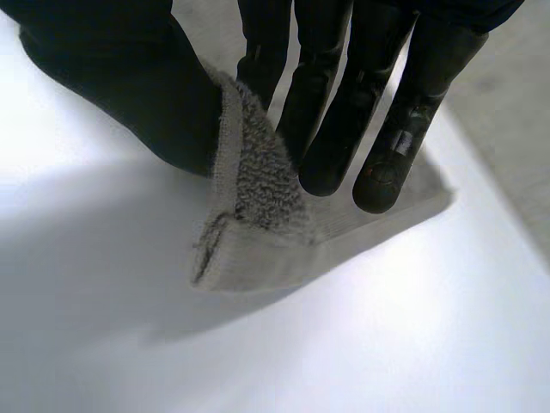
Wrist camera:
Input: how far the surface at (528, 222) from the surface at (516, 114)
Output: 0.179 m
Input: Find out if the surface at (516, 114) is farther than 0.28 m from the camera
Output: yes
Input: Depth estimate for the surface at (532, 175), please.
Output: 0.542 m
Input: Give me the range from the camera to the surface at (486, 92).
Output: 0.553 m
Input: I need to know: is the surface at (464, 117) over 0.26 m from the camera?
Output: yes
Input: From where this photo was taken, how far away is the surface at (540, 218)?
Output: 0.550 m
